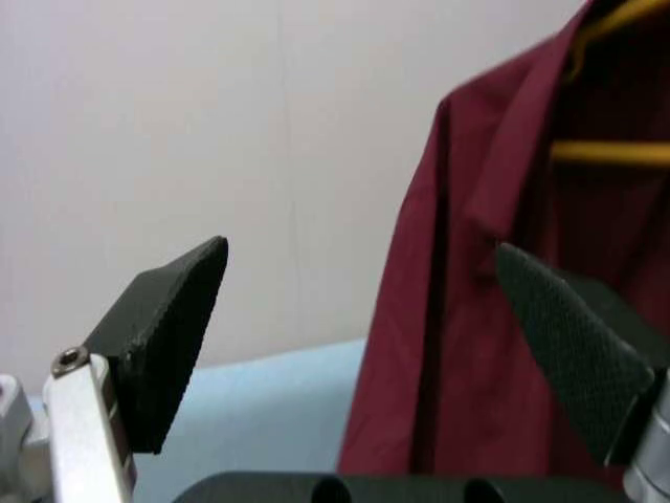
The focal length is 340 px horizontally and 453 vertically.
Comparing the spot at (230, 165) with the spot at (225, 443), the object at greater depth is the spot at (230, 165).
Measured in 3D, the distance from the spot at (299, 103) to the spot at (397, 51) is 8.5in.
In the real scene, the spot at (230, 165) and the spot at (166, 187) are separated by 4.6in, point to point.
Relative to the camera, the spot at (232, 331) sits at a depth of 26.3in.
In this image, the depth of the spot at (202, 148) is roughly 25.0in.
